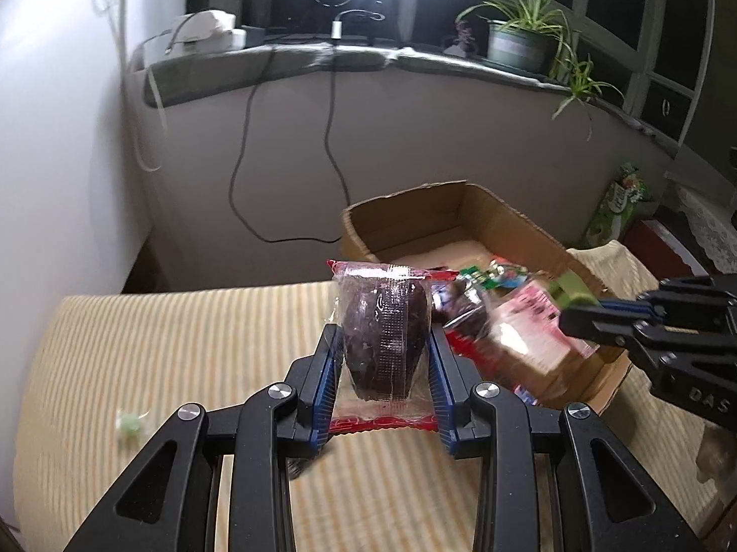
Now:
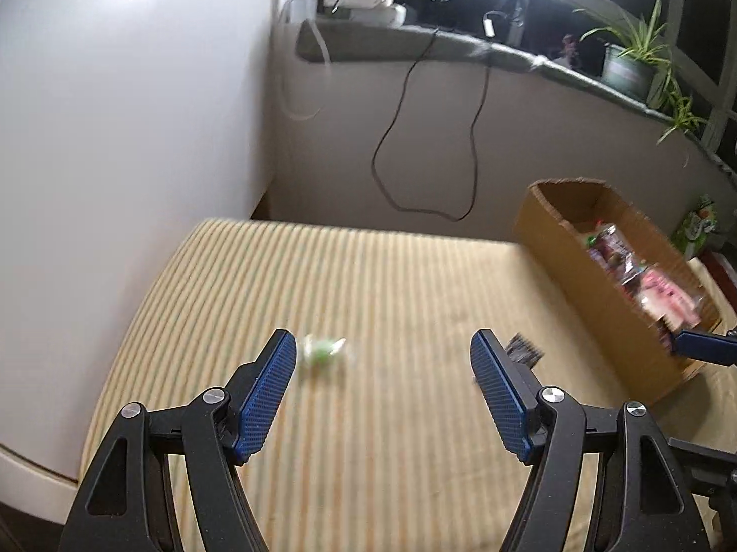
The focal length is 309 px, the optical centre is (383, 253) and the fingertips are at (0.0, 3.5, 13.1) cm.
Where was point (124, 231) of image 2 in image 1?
[1, 322]
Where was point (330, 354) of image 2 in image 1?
[135, 427]
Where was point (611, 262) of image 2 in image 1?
[449, 293]
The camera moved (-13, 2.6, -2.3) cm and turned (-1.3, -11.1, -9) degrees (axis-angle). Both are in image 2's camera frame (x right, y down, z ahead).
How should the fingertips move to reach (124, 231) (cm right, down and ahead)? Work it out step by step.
In image 1: (1, 322)
Lens distortion: too large to triangulate
Depth ≈ 19.6 cm
Right of the camera ≈ -22.4 cm
Down from the camera ≈ -1.9 cm
From the fingertips = (right, down, depth) − fingertips = (-22.4, -1.9, 19.6) − (0.0, 3.5, 13.1) = (-22.4, -5.4, 6.5) cm
Between the fingers? no
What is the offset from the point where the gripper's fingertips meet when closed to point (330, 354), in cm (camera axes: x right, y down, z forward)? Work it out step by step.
In image 1: (135, 427)
Lens distortion: too large to triangulate
Depth ≈ 20.2 cm
Right of the camera ≈ -3.7 cm
Down from the camera ≈ 7.0 cm
From the fingertips = (right, down, depth) − fingertips = (-3.7, 7.0, 20.2) − (0.0, 3.5, 13.1) = (-3.7, 3.5, 7.1) cm
Between the fingers? no
